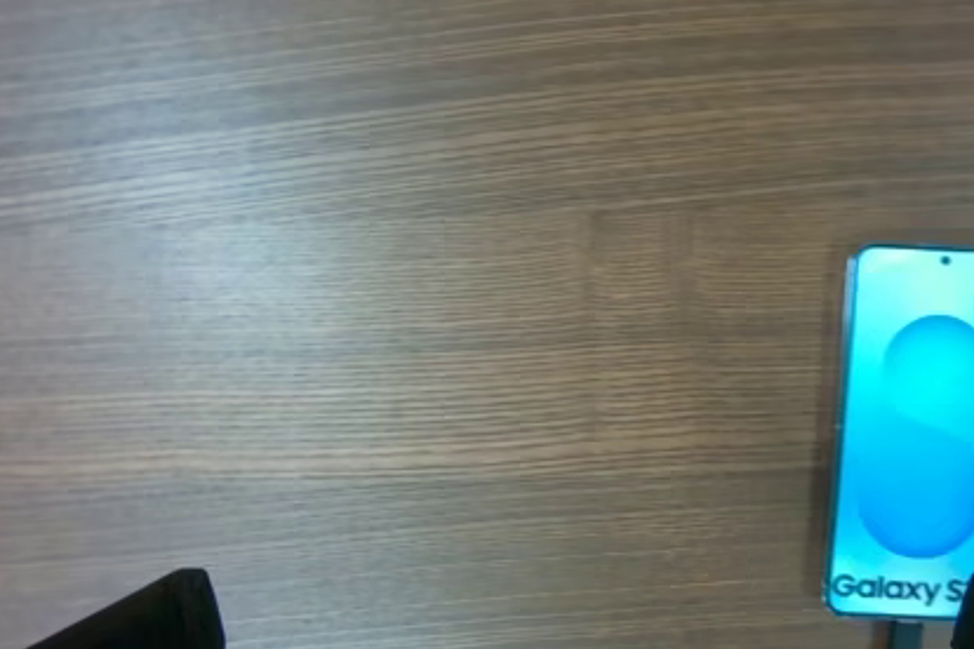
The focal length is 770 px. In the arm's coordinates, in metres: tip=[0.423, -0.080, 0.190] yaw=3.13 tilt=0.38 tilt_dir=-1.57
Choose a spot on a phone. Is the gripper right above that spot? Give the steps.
Phone: pixel (937, 335)
Spot straight below the gripper: (595, 390)
Offset right in the image ~ 0.129 m
Offset up in the image ~ 0.024 m
Image right, in the arm's axes = (cos(yaw), sin(yaw)) = (cos(3.13), sin(3.13)) = (-1.000, 0.012)
Image up, in the arm's axes = (-sin(yaw), cos(yaw)) = (-0.012, -1.000)
Move = offset right * image right + offset up * image up = 0.129 * (-1.000, 0.012) + 0.024 * (-0.012, -1.000) = (-0.129, -0.022) m
Target = tip + move = (0.423, -0.080) + (-0.129, -0.022) = (0.294, -0.102) m
Distance to move = sqrt((-0.129)**2 + (-0.022)**2) = 0.131 m
Lined up (within 0.02 m)? 0.131 >= 0.02, so no
